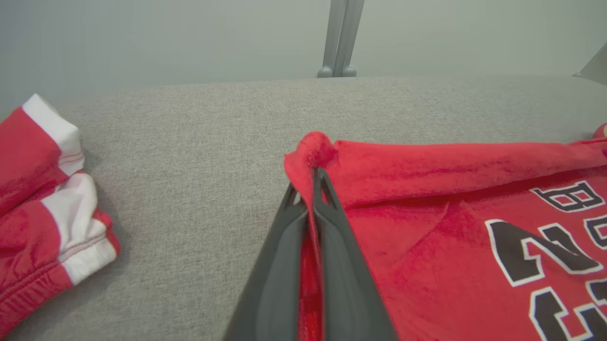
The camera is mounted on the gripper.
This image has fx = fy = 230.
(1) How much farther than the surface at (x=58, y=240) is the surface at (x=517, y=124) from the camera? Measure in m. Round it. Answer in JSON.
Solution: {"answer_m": 0.15}
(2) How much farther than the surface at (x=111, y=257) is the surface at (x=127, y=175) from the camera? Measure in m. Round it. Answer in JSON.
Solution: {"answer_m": 0.05}
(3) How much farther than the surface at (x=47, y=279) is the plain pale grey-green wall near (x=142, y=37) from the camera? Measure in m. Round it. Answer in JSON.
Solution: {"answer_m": 0.37}
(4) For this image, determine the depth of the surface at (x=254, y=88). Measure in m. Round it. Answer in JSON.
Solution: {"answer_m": 0.28}
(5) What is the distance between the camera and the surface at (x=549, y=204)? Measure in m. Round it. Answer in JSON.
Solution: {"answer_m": 0.17}
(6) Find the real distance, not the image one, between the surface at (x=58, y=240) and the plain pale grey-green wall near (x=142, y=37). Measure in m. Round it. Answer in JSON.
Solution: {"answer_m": 0.52}
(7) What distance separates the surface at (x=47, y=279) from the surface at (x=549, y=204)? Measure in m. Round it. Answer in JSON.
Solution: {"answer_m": 0.32}
